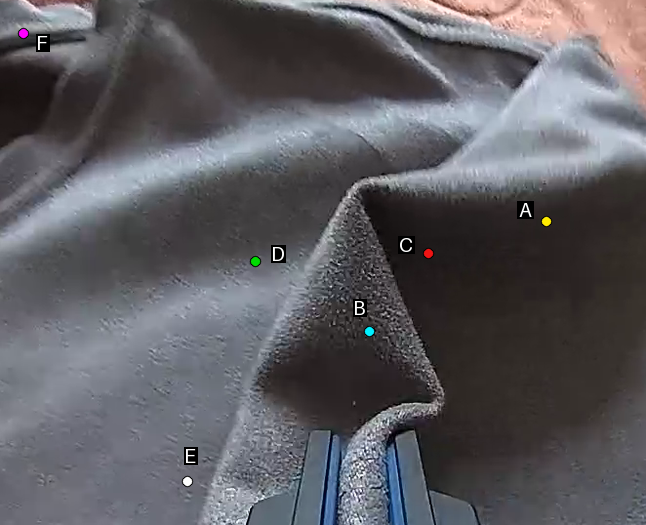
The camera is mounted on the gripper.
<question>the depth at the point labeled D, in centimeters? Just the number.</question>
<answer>16.0</answer>
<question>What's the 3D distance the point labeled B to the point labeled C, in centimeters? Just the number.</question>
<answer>2.8</answer>
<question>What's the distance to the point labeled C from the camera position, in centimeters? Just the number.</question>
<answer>14.3</answer>
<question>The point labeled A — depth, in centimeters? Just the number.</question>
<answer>14.4</answer>
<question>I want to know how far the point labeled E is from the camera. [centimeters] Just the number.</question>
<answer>13.0</answer>
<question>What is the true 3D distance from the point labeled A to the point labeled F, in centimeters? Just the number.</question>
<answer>17.1</answer>
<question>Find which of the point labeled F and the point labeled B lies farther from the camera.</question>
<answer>point labeled F</answer>
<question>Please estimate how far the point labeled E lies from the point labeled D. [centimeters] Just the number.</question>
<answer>6.0</answer>
